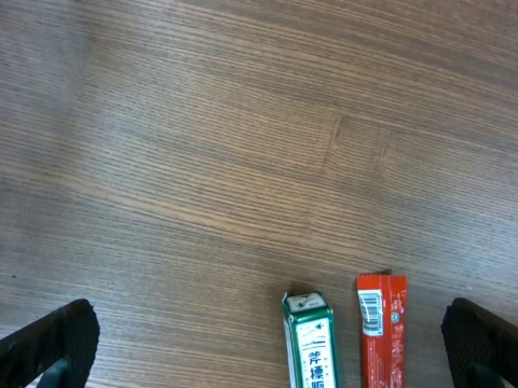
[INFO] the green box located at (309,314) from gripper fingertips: 0.14 m
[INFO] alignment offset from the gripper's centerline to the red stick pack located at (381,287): Right: 0.08 m, then down: 0.10 m
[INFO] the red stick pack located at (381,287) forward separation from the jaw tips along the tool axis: 0.12 m
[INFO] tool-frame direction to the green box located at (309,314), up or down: Down
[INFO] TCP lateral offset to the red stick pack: Right: 0.08 m
